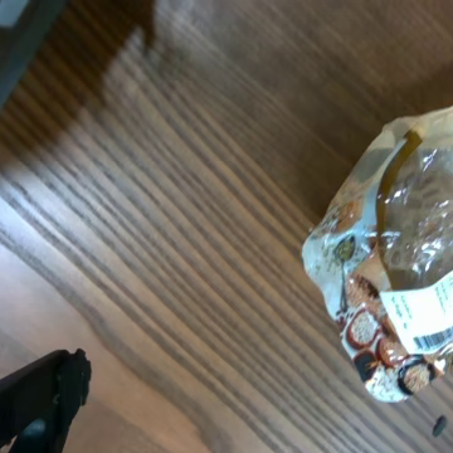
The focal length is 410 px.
[INFO] the white barcode label near 430,312 L-R distance from jaws: 6 centimetres right
[INFO] gripper advance to level with the white barcode label near 430,312: 7 centimetres
